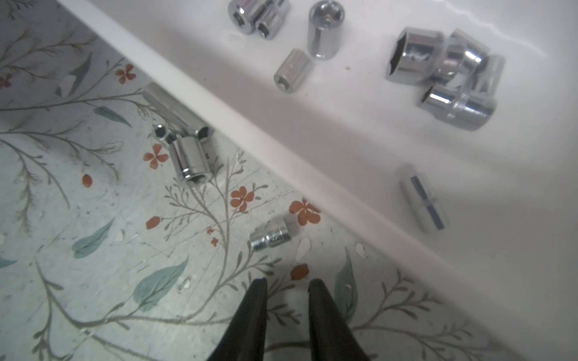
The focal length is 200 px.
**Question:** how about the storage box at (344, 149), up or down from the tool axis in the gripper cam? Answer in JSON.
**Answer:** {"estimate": "up"}

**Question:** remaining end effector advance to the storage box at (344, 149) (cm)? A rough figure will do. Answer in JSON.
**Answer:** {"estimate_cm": 5}

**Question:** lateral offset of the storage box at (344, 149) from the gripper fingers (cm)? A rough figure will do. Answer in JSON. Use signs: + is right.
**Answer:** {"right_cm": 3}

